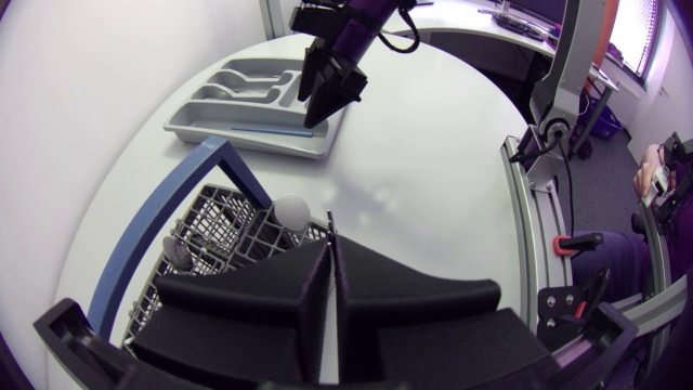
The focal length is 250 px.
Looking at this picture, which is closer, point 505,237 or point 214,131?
point 505,237

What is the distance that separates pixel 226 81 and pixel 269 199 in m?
0.49

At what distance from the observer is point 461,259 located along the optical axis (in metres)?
0.28

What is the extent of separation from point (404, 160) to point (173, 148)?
1.555 feet

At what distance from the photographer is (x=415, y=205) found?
0.34 meters

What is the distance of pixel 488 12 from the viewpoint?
1117mm

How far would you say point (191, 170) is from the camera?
119mm

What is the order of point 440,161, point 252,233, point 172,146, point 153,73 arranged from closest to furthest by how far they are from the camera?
point 252,233, point 440,161, point 172,146, point 153,73

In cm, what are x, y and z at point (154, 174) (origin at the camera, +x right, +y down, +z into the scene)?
(-38.0, -0.3, 41.0)

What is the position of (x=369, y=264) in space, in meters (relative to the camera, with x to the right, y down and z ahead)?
(0.010, 0.025, 0.067)

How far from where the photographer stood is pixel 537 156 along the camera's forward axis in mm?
269

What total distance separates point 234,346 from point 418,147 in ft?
1.36

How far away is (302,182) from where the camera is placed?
376 millimetres

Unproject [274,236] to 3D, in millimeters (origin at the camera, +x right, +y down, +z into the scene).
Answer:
(-51, 49, 192)

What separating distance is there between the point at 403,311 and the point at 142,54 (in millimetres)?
810

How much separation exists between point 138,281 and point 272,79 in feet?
1.65

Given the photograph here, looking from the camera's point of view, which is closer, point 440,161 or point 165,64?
point 440,161

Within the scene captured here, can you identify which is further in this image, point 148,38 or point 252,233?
point 148,38

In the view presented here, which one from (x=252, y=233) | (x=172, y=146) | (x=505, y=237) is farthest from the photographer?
(x=172, y=146)

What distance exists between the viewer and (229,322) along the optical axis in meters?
0.04

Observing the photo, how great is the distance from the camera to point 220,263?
0.18 metres

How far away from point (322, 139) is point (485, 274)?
34.0 cm

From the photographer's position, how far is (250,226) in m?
0.19
